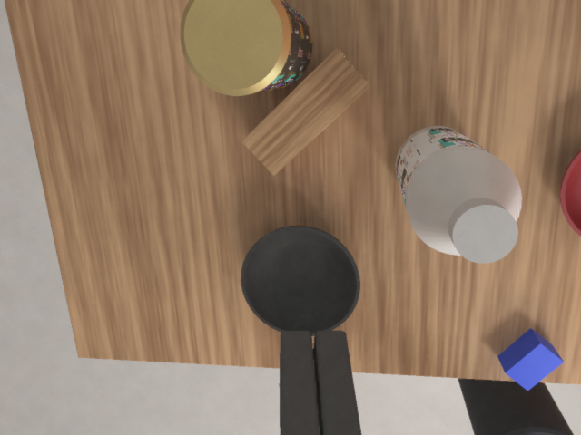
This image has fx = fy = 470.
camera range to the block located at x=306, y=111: 0.361m
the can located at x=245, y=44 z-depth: 0.267m
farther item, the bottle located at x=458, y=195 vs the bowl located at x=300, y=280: the bowl
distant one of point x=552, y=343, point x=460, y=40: point x=552, y=343
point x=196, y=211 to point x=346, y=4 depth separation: 0.072m
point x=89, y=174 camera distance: 0.442m
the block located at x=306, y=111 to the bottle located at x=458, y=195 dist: 0.156m
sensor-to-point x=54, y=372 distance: 1.616m
